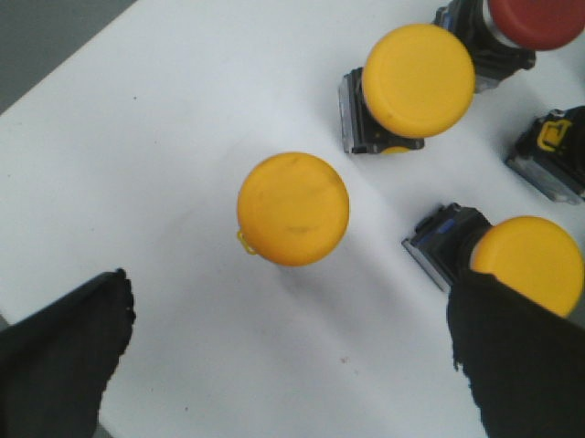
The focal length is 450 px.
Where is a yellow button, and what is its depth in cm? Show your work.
Pixel: (419, 75)
Opposite edges: (377, 121), (458, 41)
Size in pixels = √((458 - 377)² + (121 - 41)²) = 114 px
Actual size ≈ 3.8 cm
Distance from the camera = focal length · actual size / size in pixels = 450 · 3.8 / 114 = 15.0 cm
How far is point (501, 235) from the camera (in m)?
0.15
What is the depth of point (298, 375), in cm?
21.9
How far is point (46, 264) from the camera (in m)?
0.21
